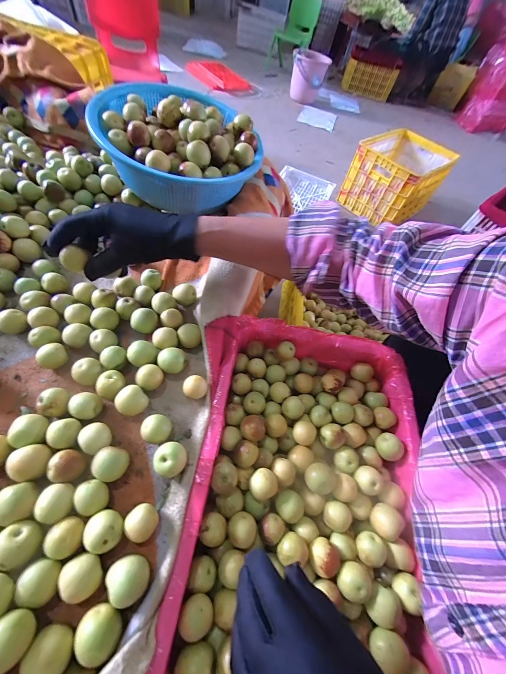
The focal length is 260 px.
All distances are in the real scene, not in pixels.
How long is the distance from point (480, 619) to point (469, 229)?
144.0cm

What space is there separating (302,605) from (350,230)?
0.33 metres

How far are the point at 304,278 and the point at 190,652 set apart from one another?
1.258 feet

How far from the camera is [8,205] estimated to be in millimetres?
429

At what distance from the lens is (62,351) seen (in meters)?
0.33

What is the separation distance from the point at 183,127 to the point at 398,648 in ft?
2.29

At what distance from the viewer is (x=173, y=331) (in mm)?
363

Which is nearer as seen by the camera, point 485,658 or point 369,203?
point 485,658

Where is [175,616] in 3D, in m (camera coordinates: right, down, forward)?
(-0.068, 0.248, 0.232)

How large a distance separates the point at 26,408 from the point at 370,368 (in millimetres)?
469

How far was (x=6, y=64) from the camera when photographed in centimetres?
53.0

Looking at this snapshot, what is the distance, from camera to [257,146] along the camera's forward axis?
17.80 inches

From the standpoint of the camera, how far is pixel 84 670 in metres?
0.20

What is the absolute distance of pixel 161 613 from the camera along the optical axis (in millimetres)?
228

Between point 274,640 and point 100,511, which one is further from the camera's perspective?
point 100,511

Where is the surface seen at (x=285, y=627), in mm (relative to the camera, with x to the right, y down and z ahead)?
(21, 183, 165)

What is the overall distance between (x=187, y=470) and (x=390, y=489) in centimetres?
26.0

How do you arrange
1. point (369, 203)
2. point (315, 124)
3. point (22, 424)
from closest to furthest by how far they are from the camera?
point (22, 424) < point (369, 203) < point (315, 124)

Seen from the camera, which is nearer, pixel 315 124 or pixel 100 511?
pixel 100 511

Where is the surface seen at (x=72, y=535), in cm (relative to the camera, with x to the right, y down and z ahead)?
(-16.1, 17.7, 23.4)

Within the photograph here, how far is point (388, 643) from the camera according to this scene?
0.26 metres

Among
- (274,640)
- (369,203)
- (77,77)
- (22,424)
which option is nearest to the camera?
(274,640)

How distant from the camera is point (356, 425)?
1.229ft
